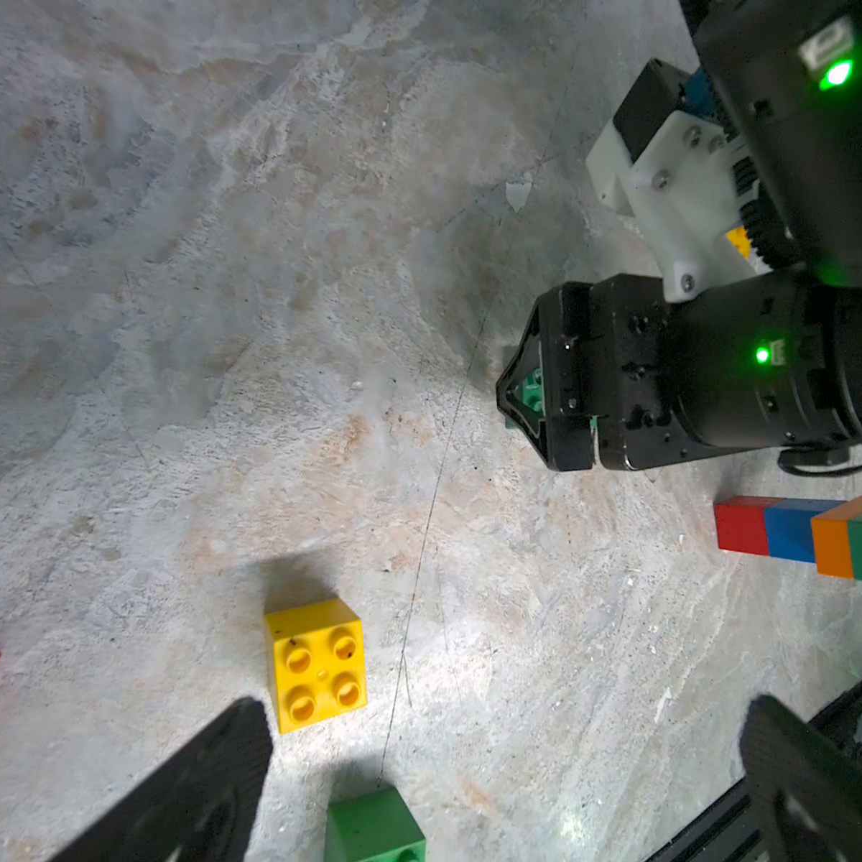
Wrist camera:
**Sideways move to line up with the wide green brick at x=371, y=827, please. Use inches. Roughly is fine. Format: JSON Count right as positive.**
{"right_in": -2}

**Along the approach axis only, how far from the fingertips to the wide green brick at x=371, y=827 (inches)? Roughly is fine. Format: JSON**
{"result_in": 2}

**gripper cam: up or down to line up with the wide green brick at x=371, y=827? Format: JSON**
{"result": "down"}

